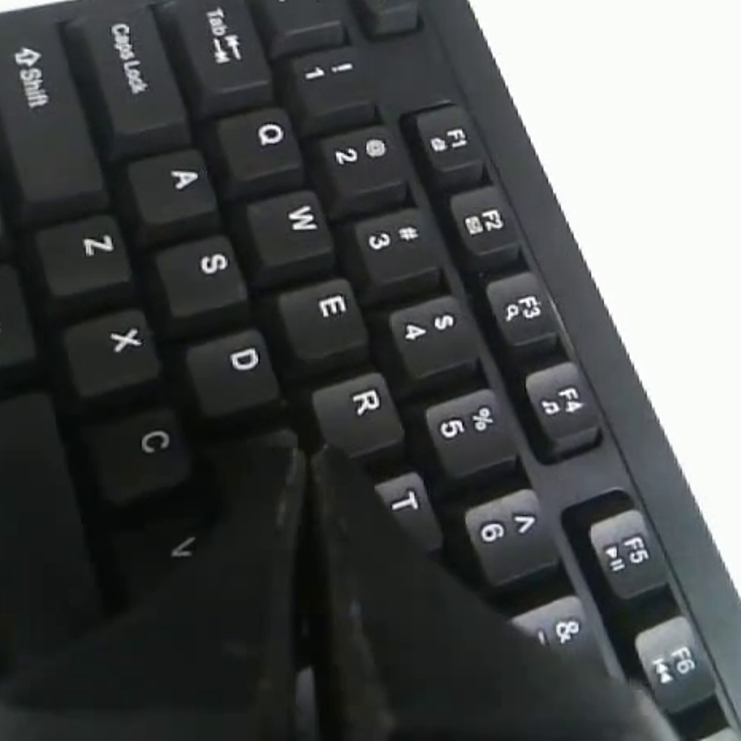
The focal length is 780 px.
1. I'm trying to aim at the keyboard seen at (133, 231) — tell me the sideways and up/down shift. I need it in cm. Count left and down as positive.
+3.1, -3.9
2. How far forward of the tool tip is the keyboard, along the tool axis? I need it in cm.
4.2
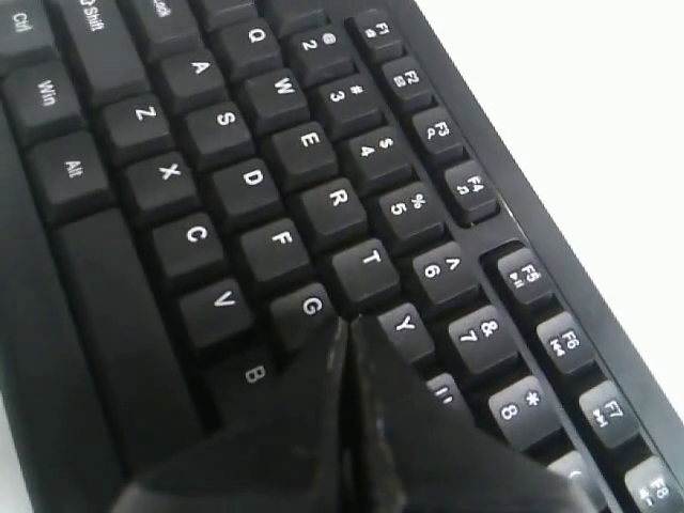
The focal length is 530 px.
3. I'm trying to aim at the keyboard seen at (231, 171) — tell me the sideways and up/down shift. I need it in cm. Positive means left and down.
+3.0, -4.1
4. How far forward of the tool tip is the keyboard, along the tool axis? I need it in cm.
3.5
